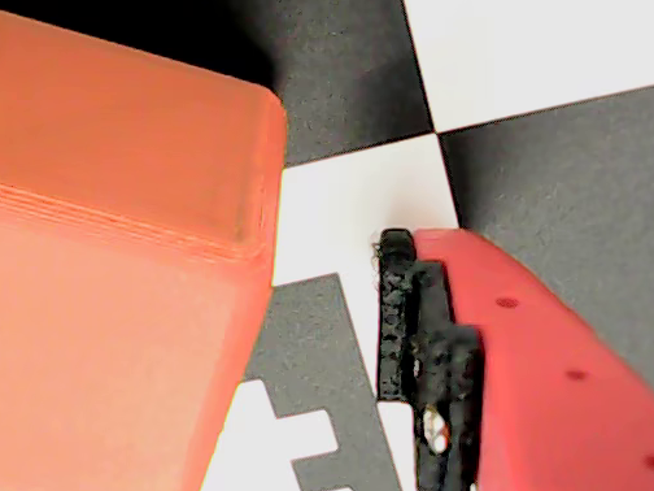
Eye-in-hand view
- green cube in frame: No
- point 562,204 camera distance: 0.06 metres
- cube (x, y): 97,265
